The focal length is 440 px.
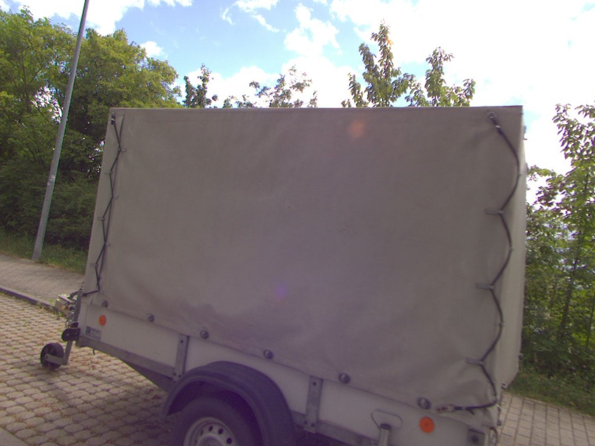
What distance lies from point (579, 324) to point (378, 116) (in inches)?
210

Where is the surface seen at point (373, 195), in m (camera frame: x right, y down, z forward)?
(0.35, -0.12, 2.07)

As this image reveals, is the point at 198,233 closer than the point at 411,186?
No

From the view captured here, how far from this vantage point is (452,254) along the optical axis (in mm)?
1865

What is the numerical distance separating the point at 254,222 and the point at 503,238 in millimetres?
1222

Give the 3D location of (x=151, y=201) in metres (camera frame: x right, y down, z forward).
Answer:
(-0.91, -0.13, 2.74)

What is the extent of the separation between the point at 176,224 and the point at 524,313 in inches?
85.1

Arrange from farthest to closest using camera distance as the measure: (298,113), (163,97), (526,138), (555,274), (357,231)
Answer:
(163,97), (555,274), (298,113), (357,231), (526,138)

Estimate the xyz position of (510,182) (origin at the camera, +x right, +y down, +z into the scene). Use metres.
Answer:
(0.87, -0.16, 1.81)

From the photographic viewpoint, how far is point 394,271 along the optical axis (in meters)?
1.97

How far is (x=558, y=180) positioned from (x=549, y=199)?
0.33 metres

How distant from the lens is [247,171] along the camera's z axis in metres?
2.42

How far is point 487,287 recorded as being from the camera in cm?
180

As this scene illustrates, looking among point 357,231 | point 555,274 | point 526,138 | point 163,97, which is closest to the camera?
point 526,138

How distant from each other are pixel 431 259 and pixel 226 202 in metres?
1.16

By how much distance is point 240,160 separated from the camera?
2.46m

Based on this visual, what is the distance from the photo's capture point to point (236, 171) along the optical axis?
8.07ft

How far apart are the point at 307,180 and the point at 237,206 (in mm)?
450

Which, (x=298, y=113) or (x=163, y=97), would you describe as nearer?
(x=298, y=113)

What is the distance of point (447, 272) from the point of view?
189 centimetres

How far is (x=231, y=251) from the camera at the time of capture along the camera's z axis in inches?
95.5

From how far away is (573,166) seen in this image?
6.73m

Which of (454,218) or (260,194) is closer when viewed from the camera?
(454,218)
